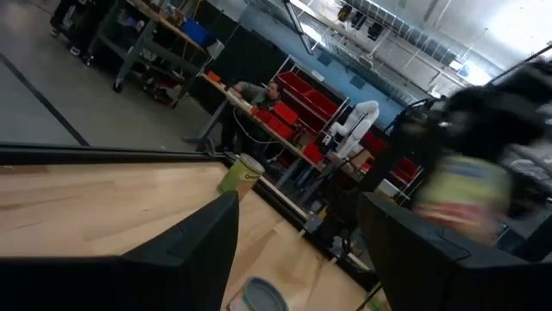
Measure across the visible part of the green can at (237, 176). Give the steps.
True size ≈ 6.5 cm
Edges: (229, 169), (251, 187)
Size in pixels = √((251 − 229)² + (187 − 169)²) = 28 px
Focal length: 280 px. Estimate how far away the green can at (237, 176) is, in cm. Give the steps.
Depth = focal length × true size / size in pixels = 280 × 6.5 / 28 = 65.0 cm
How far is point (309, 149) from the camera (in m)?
3.271
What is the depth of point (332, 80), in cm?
475.8
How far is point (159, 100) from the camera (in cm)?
418.2
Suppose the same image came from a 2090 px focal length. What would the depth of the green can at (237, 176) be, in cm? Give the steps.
Depth = focal length × true size / size in pixels = 2090 × 6.5 / 28 = 485.2 cm
